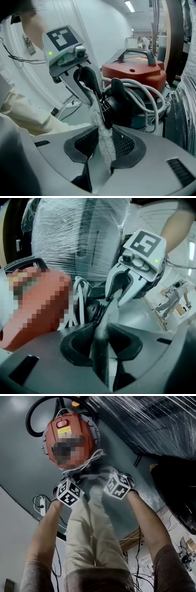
Input: how far away is the black ribbed hose cuff near x=115, y=105 from the camera in this shot
Roughly is fine. Tell me briefly.
Output: About 5 inches from the camera.
Input: What depth does the camera see the spot at pixel x=74, y=56 at? Roughly is fine. Tell me briefly.
Output: It's about 4 inches away.
Input: 3 inches — is the spot at pixel x=149, y=106 closer than that to the camera? True or false?
Output: false
